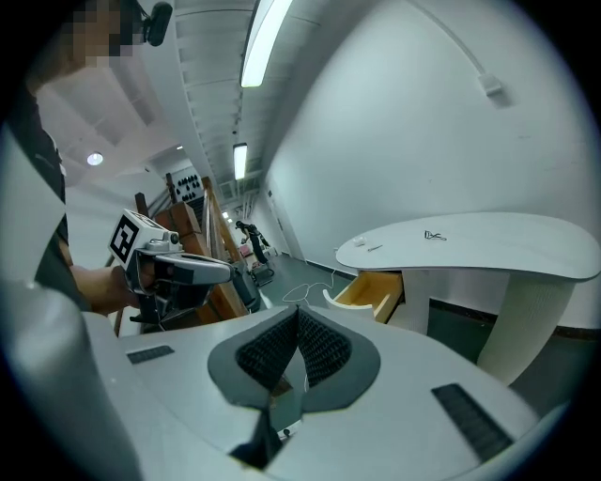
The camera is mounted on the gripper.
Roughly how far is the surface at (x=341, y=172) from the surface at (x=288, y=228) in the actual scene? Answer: 2.08 m
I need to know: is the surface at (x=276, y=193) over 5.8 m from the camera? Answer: no
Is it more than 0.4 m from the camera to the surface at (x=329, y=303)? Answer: yes
